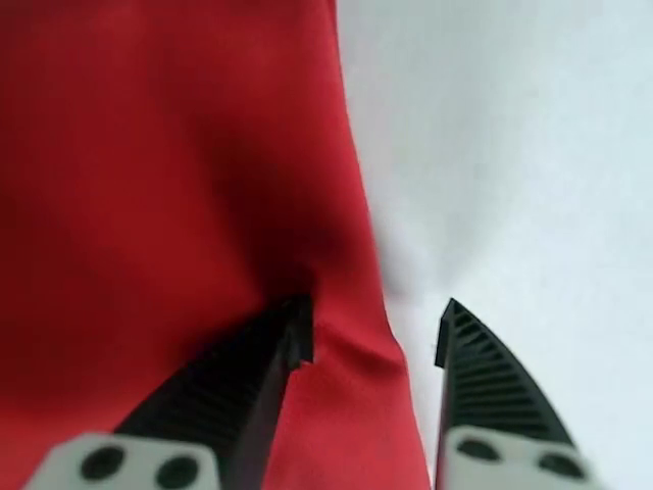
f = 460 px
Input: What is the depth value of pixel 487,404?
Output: 3.5 inches.
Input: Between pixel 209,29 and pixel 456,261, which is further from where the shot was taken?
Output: Pixel 456,261.
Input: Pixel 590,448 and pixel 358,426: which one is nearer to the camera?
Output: Pixel 358,426.
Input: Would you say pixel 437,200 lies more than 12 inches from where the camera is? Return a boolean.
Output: False
